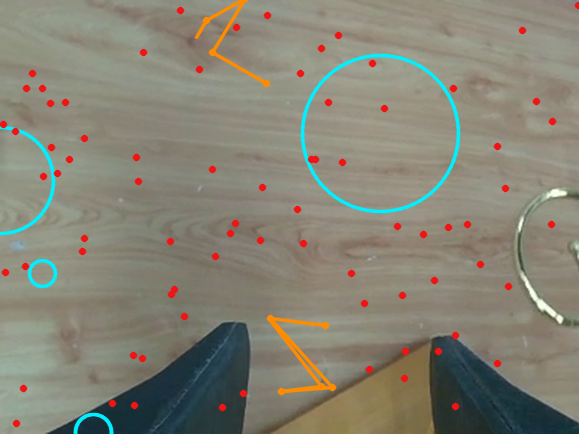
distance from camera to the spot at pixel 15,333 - 46.3 cm
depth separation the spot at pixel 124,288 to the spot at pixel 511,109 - 20.8 cm
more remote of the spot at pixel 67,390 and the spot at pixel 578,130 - the spot at pixel 578,130
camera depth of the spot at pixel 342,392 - 51.3 cm
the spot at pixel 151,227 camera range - 52.2 cm
